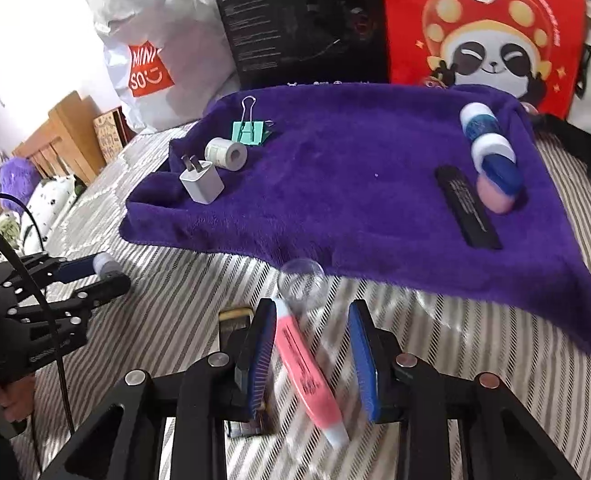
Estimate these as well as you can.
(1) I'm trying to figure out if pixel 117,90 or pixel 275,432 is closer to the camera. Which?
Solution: Pixel 275,432
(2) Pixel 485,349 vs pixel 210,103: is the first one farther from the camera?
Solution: No
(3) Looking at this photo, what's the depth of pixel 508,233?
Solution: 149 mm
